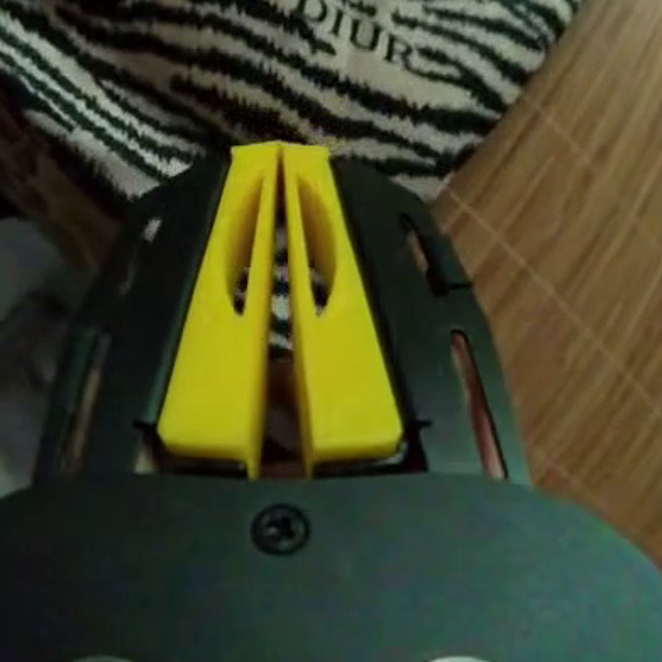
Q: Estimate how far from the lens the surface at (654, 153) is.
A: about 259mm
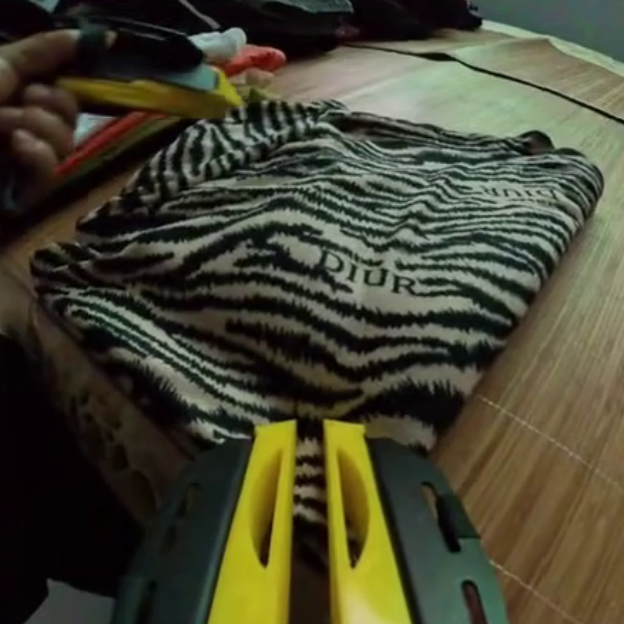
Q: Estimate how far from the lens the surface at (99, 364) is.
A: about 234mm
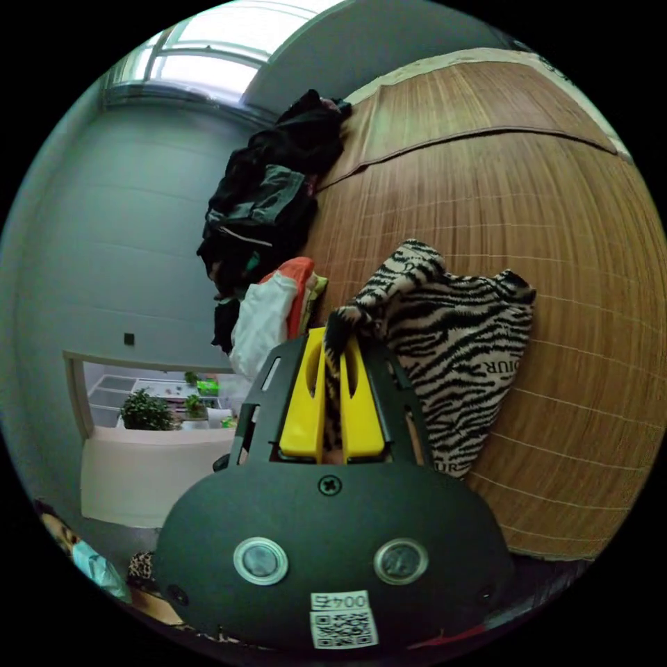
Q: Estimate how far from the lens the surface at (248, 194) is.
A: about 649mm
